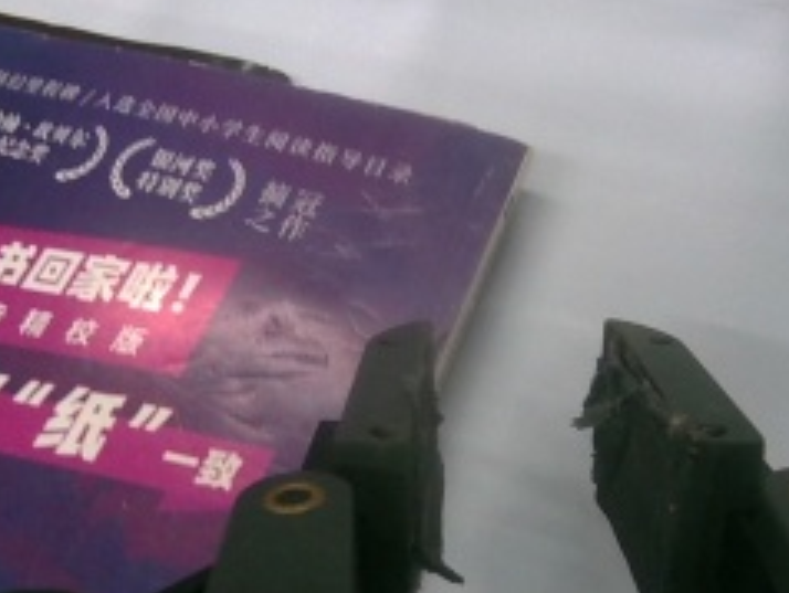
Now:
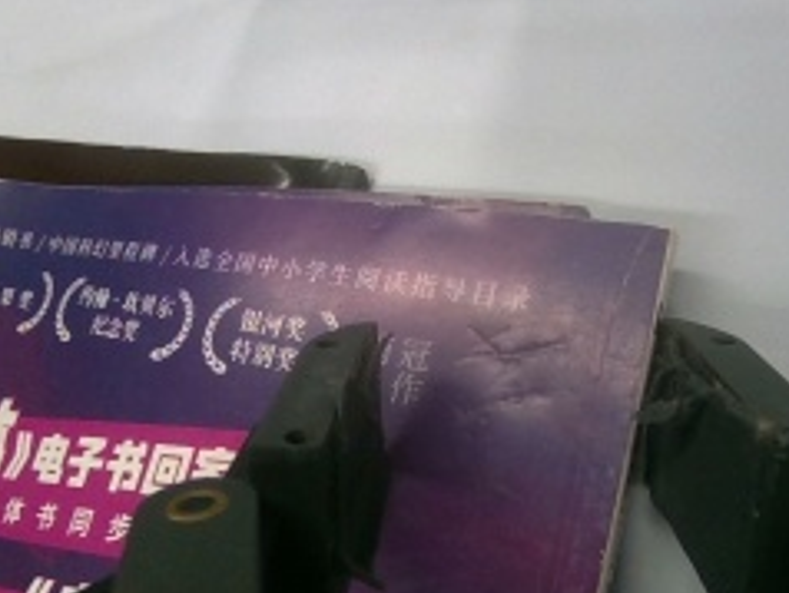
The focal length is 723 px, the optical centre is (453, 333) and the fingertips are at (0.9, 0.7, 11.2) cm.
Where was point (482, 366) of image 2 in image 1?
[363, 217]
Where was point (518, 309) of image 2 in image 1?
[400, 182]
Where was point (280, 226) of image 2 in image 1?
[206, 89]
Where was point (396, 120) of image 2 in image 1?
[324, 48]
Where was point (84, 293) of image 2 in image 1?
out of view
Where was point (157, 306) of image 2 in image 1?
[70, 137]
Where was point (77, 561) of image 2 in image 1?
out of view
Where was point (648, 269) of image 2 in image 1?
[506, 170]
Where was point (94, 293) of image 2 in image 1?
[3, 117]
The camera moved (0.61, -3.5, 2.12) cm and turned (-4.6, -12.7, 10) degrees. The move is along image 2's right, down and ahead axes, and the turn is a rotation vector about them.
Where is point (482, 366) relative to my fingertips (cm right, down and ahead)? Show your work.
Same point in image 1: (363, 217)
Lens distortion: small
Without the rotation = (363, 217) rotated by (4.6, 12.7, -10) degrees = (499, 161)
Parallax in y = 161 - 366 = -205 px
Pixels from centre = 161 - 333 = -172 px
Depth = (focal length * move down - pixels from centre * move ahead) / parallax = (723 * (-3.5) - (-172) * 2.12) / (-205) = (-2530.5 - (-364.64)) / (-205) = -2165.86 / (-205) = 10.6 cm
Right of the camera = (x - centre x) * depth / focal length = (482 - 453) * 10.6 / 723 = 0.4 cm
Down from the camera = (y - centre y) * depth / focal length = (366 - 333) * 10.6 / 723 = 0.5 cm
Offset = (right, down, depth) - fingertips = (0.4, 0.5, 10.6) - (0.9, 0.7, 11.2) = (-0.5, -0.2, -0.6) cm
Is that point where the fingertips would close? yes
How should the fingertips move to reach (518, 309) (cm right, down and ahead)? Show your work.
Same point in image 1: (400, 182)
Lens distortion: small
Without the rotation = (400, 182) rotated by (4.6, 12.7, -10) degrees = (530, 117)
Parallax in y = 117 - 309 = -192 px
Pixels from centre = 117 - 333 = -216 px
Depth = (focal length * move down - pixels from centre * move ahead) / parallax = (723 * (-3.5) - (-216) * 2.12) / (-192) = (-2530.5 - (-457.92)) / (-192) = -2072.58 / (-192) = 10.8 cm
Right of the camera = (x - centre x) * depth / focal length = (518 - 453) * 10.8 / 723 = 1.0 cm
Down from the camera = (y - centre y) * depth / focal length = (309 - 333) * 10.8 / 723 = -0.4 cm
Offset = (right, down, depth) - fingertips = (1.0, -0.4, 10.8) - (0.9, 0.7, 11.2) = (0.1, -1.1, -0.4) cm
Is that point where the fingertips would close? maybe
